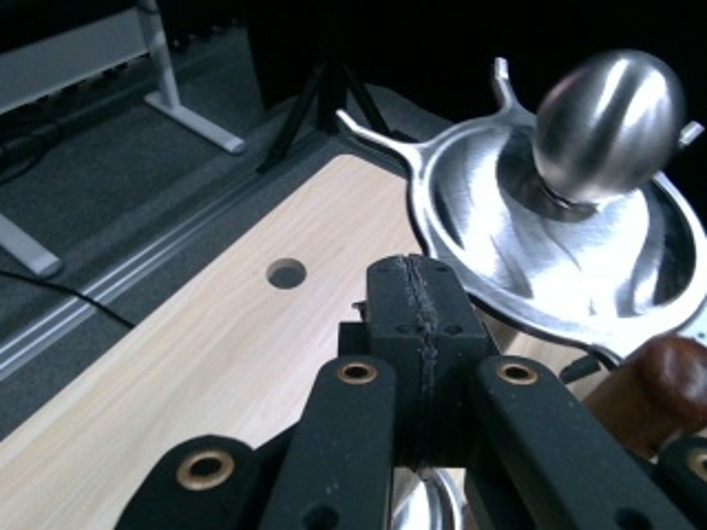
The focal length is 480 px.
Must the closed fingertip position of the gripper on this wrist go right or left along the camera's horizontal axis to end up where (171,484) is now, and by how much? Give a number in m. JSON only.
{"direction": "left", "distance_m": 0.033}

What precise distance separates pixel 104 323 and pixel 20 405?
0.263m

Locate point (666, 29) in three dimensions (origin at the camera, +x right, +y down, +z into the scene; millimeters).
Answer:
(781, -588, 1170)

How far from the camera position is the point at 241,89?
80.38 inches

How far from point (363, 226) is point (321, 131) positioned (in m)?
1.320

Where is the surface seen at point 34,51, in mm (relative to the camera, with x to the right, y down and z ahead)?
(-952, -637, 1443)

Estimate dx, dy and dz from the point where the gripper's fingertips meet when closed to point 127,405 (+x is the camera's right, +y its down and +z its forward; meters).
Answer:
(-0.240, 0.134, 0.373)

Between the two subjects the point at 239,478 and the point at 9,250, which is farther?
the point at 9,250

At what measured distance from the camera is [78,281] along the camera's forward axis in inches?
54.09

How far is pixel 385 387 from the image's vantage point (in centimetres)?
6.7

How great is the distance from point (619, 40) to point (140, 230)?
1482 millimetres

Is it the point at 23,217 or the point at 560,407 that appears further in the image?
the point at 23,217

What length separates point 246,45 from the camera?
2.274m

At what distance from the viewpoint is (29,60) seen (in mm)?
1446

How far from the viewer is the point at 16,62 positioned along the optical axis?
1.424m

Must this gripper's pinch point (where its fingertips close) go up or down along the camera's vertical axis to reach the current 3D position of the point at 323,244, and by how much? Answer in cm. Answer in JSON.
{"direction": "up", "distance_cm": 3.5}

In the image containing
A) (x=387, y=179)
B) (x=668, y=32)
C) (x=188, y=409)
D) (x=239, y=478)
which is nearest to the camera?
(x=239, y=478)

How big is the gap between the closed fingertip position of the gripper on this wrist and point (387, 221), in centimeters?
56.8

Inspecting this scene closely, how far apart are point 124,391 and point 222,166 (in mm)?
1340

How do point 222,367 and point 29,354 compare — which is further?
point 29,354

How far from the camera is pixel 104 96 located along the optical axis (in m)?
1.933

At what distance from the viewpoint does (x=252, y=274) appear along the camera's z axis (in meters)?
0.602

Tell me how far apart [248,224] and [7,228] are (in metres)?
0.698

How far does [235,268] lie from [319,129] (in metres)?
1.401

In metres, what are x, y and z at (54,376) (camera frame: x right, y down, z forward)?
(-0.744, 0.278, 1.202)

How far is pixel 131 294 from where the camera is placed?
136.2 centimetres

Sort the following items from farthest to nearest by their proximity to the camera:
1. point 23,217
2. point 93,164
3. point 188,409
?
1. point 93,164
2. point 23,217
3. point 188,409
